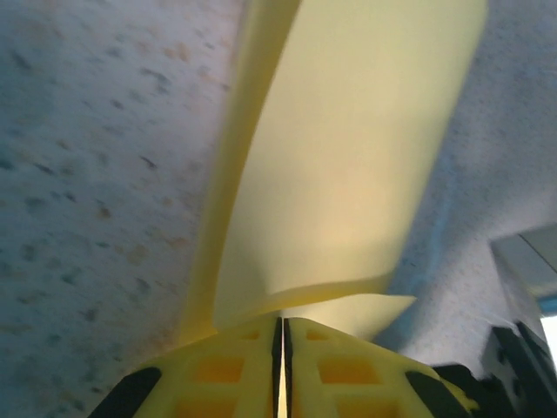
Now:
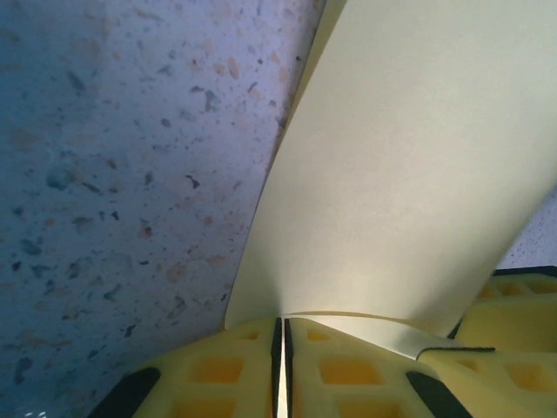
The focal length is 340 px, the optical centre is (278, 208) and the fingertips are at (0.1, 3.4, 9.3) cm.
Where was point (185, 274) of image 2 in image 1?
[147, 256]
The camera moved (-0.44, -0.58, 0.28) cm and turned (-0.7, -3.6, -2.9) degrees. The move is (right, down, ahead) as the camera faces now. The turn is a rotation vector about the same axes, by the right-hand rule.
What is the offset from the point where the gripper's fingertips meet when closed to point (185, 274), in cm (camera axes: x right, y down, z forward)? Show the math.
Match in image 1: (147, 256)
Lens distortion: small
With the camera's turn undone = (147, 256) rotated by (0.7, 3.6, 2.9) degrees = (169, 245)
Shift in y = 245 - 274 = -29 px
Pixels from centre = 245 - 208 = 37 px
Depth = (focal length * move down - pixels from centre * move ahead) / shift = (340 * (-0.58) - 37 * 0.28) / (-29) = (-197.2 - 10.36) / (-29) = -207.56 / (-29) = 7.2 cm
Right of the camera = (x - centre x) * depth / focal length = (185 - 278) * 7.2 / 340 = -2.0 cm
Down from the camera = (y - centre y) * depth / focal length = (274 - 208) * 7.2 / 340 = 1.4 cm
Offset = (right, down, depth) - fingertips = (-2.0, 1.4, 7.2) - (0.1, 3.4, 9.3) = (-2.1, -2.0, -2.1) cm
Is that point where the fingertips would close? no
